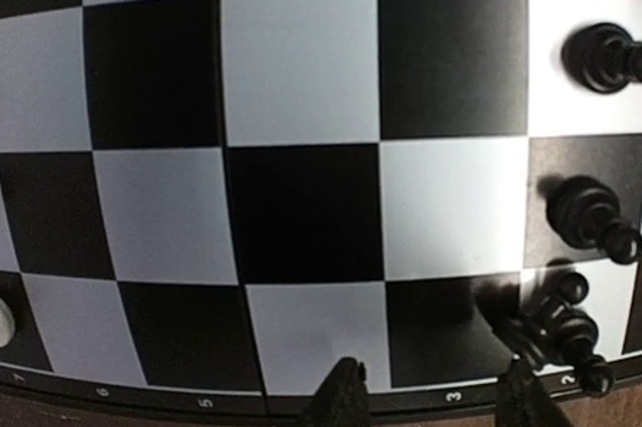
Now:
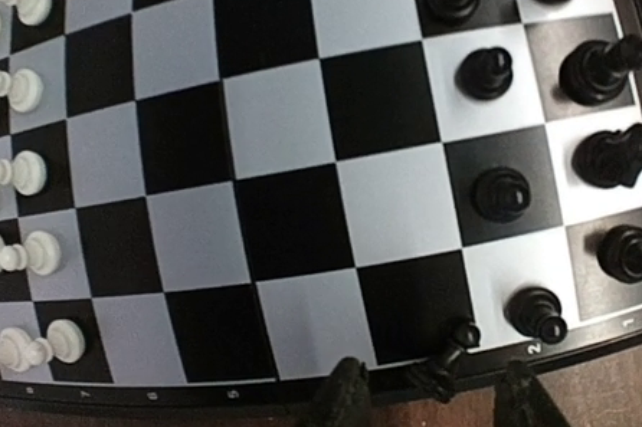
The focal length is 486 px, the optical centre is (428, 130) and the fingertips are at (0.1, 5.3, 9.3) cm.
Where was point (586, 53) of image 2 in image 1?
out of view
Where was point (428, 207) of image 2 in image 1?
[491, 217]
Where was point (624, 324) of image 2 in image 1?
out of view
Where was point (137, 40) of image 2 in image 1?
out of view
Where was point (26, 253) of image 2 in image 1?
out of view
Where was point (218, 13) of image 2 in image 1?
out of view
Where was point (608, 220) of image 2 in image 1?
out of view
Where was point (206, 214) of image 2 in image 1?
[180, 188]
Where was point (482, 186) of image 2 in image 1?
[568, 204]
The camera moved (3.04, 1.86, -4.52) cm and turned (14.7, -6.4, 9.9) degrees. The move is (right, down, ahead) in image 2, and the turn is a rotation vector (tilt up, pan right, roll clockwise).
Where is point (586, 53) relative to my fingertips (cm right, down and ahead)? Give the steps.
Same point in image 1: out of view, so can't triangulate
Depth by eye ≈ 13.6 cm
Right of the camera ≈ 4.6 cm
Down from the camera ≈ -2.2 cm
Offset = (right, down, depth) − fingertips = (4.6, -2.2, 13.6) − (0.1, 5.3, 9.3) = (4.5, -7.5, 4.3) cm
Would closing now pinch that exact spot? no
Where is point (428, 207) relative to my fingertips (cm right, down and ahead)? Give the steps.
Same point in image 1: (491, 217)
Lens distortion: small
Corrected for the turn = (491, 217) rotated by (-14.7, 6.4, -9.9) degrees = (582, 339)
Disparity in x = 582 − 428 = 154 px
Pixels from centre = 582 − 428 = 154 px
Depth = (focal length × move right − pixels from centre × move ahead) / disparity = (486 × 3.04 − 154 × (-4.52)) / 154 = (1477.44 − (-696.08)) / 154 = 2173.52 / 154 = 14.1 cm
Right of the camera = (x − centre x) × depth / focal length = (428 − 428) × 14.1 / 486 = 0.0 cm
Down from the camera = (y − centre y) × depth / focal length = (207 − 130) × 14.1 / 486 = 2.2 cm
Offset = (right, down, depth) − fingertips = (0.0, 2.2, 14.1) − (0.1, 5.3, 9.3) = (-0.1, -3.1, 4.8) cm
Would closing now pinch that exact spot? no
